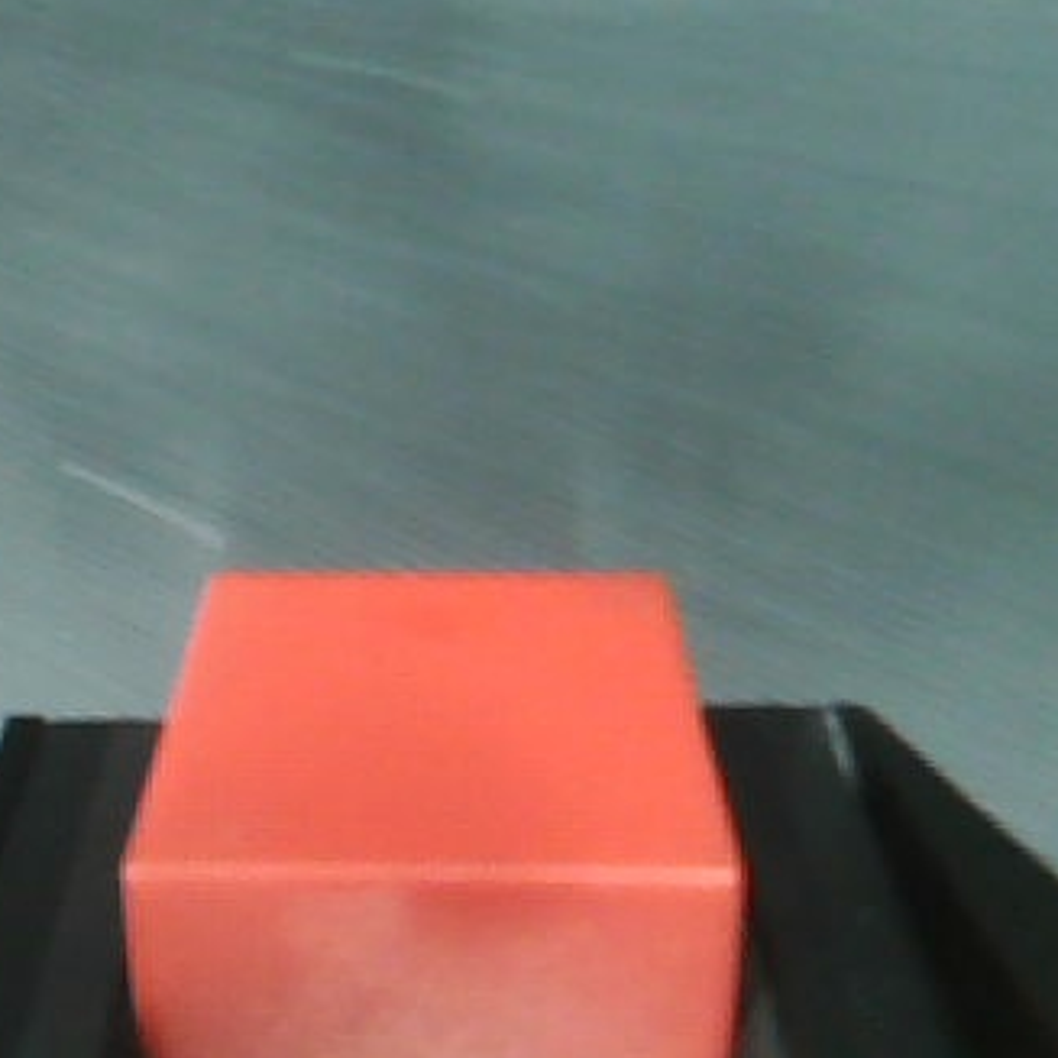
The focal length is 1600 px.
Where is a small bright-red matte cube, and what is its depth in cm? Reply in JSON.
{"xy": [435, 862], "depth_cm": 8.8}
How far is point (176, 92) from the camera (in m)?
0.136
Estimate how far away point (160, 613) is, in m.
0.149
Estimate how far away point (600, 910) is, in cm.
8.7
